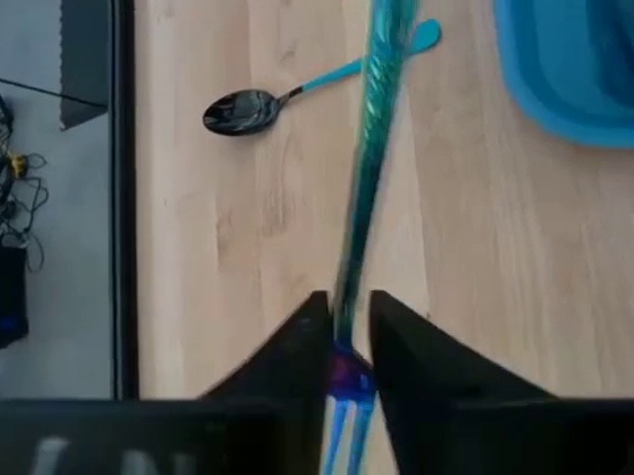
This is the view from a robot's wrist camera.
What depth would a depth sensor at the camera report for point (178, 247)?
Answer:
Approximately 16.2in.
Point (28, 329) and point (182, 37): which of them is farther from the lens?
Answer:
Point (28, 329), I'd say.
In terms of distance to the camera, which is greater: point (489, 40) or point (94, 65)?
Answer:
The more distant is point (94, 65).
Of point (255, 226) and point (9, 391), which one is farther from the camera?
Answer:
I'd go with point (9, 391).
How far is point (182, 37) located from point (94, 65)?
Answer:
My estimate is 68.9in.
